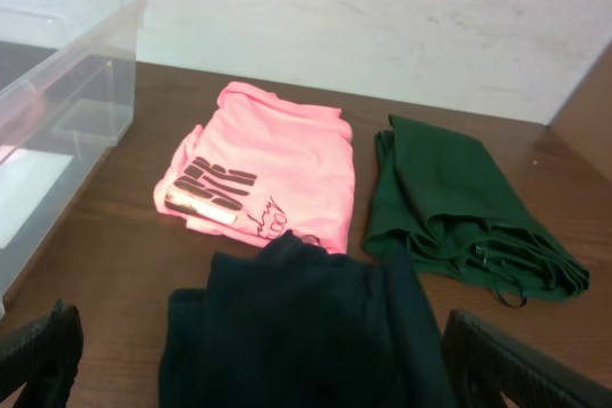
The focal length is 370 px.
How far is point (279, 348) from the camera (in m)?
0.232
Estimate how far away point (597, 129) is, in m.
0.552
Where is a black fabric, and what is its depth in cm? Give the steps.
Position in the image: (305, 330)
Edges: (169, 319), (434, 319)
Size in pixels = 434 - 169 = 265 px
Real size ~ 17.6 cm
Distance from the camera = focal length * real size / size in pixels = 370 * 17.6 / 265 = 24.6 cm
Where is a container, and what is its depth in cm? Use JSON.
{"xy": [61, 107], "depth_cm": 25.8}
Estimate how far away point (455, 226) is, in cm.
30.7
